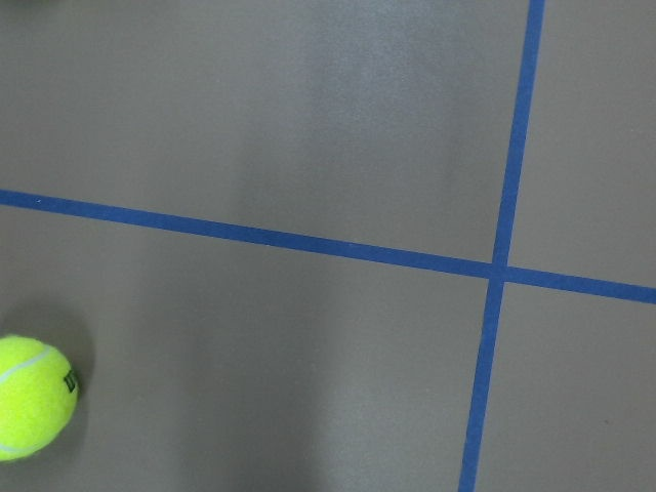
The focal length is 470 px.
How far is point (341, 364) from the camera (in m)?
0.31
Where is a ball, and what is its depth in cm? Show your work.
Position in the image: (39, 388)
Edge pixels: (39, 341), (39, 449)
Span in pixels = 449 − 341 = 108 px
Actual span ≈ 6.0 cm
Depth = focal length × actual span / span in pixels = 470 × 6.0 / 108 = 26.1 cm
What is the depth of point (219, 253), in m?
0.31
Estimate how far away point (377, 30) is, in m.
0.32
